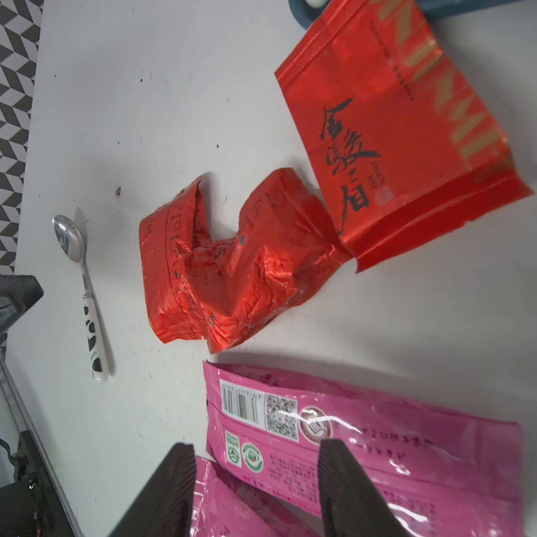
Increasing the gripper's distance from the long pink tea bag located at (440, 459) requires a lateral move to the left.
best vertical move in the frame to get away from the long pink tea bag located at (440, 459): up
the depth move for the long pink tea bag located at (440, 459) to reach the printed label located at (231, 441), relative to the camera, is farther
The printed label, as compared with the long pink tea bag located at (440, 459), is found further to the left in the image.
